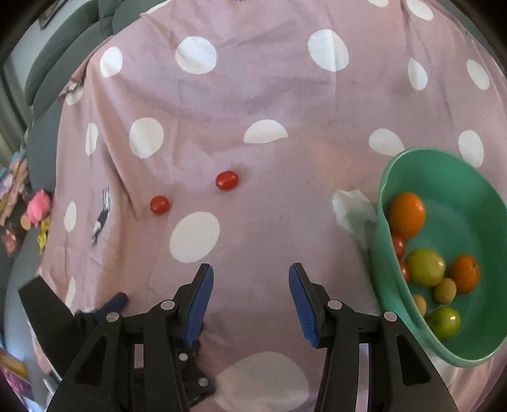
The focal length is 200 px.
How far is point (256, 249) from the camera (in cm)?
19.8
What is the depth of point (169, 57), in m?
0.210
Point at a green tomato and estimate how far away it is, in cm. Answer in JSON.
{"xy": [416, 260], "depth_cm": 12.4}
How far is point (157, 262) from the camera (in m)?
0.216
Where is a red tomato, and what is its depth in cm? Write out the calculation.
Location: (226, 181)
Edges: (216, 185), (237, 175)
Size in the image = sqrt((237 - 216)^2 + (185 - 175)^2) = 23 px
Real size ≈ 3.0 cm
Distance = focal length * real size / size in the image = 200 * 3.0 / 23 = 26.1 cm
